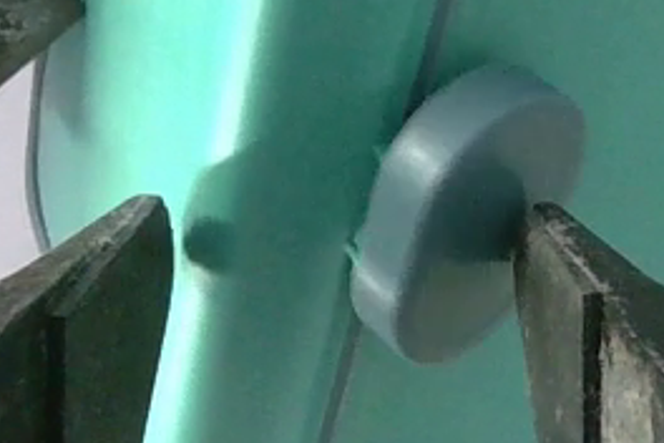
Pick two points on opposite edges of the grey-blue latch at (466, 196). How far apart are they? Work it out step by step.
Physical size ~ 4.5 cm
Edge pixels: (391, 347), (527, 74)
Size in pixels = sqrt((527 - 391)**2 + (347 - 74)**2) = 305 px
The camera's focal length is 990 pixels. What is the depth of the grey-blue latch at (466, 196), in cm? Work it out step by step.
Distance from the camera = focal length * physical size / size in pixels = 990 * 4.5 / 305 = 14.6 cm
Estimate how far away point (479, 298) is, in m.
0.152
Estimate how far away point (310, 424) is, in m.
0.177
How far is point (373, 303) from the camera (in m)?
0.146
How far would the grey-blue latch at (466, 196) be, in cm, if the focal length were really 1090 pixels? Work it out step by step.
Distance from the camera = focal length * physical size / size in pixels = 1090 * 4.5 / 305 = 16.1 cm
